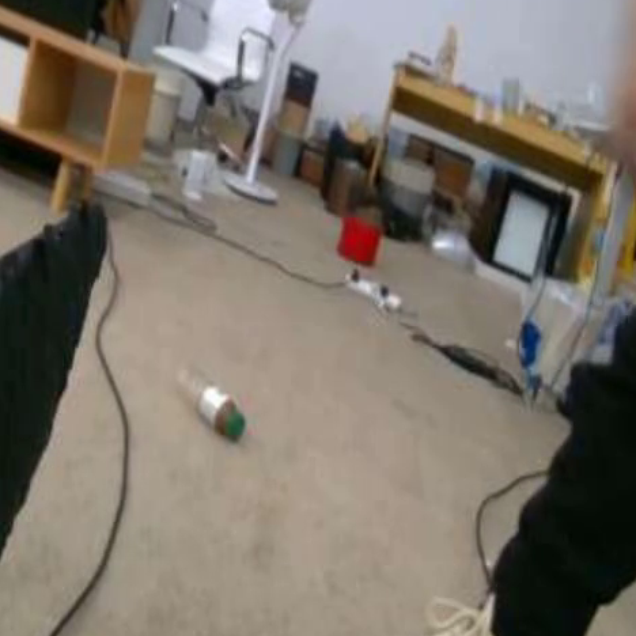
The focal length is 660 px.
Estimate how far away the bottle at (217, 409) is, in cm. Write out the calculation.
Actual span ≈ 17.2 cm
Edges: (178, 375), (244, 432)
Span in the image = √((244 - 178)² + (432 - 375)²) = 87 px
Depth = focal length · actual span / span in the image = 660 · 17.2 / 87 = 130.5 cm
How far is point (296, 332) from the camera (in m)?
1.849
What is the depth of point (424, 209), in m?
4.055
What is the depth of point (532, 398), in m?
2.081
